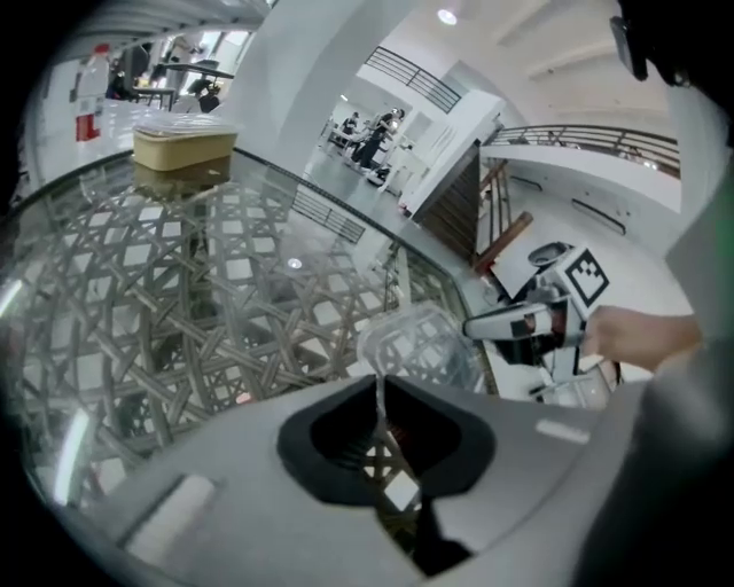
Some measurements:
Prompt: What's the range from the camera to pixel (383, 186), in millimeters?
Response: 2441 mm.

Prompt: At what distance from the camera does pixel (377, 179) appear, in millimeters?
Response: 2583 mm.

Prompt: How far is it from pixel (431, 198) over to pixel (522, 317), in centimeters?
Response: 247.3 cm.

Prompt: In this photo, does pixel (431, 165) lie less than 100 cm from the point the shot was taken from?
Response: No.

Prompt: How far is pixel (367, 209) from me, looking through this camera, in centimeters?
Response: 158.6 cm.

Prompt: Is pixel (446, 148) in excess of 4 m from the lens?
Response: No.

